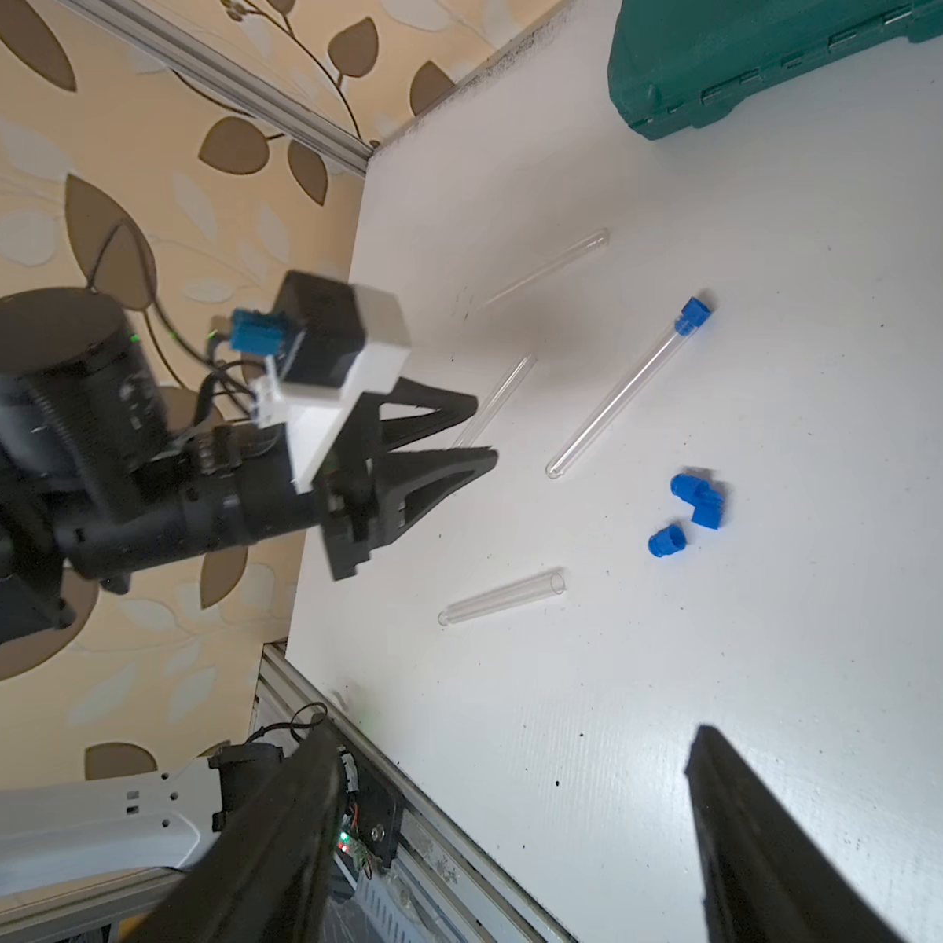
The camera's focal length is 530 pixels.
> Is the strip of image to the left of the blue stopper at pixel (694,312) narrower than the strip to its right?
no
> To centre the blue stopper, which direction would be counterproductive to pan, right or left?
left
> If the camera image were mistakenly flipped horizontally, would the bare tube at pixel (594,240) appear to the left or right of the gripper?
left
